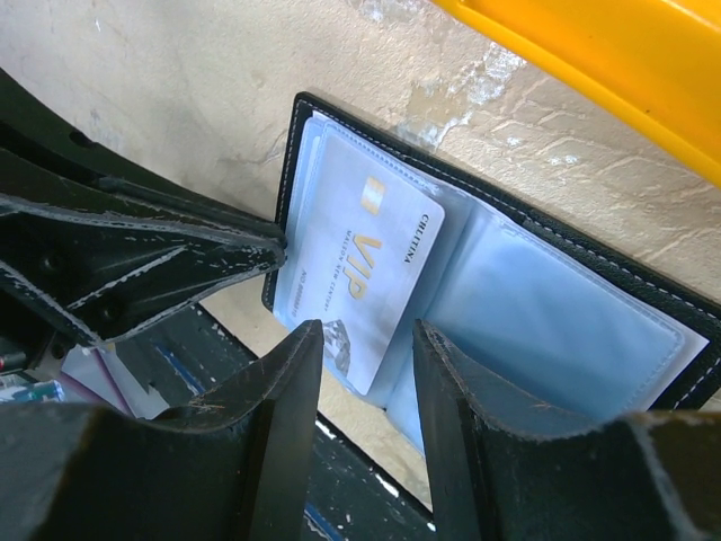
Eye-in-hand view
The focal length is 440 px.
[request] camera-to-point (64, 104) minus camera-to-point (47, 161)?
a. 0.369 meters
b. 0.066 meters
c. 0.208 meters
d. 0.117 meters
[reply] c.
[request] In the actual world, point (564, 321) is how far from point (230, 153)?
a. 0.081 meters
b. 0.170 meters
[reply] b.
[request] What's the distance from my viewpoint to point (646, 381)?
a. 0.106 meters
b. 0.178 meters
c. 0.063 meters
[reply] a.
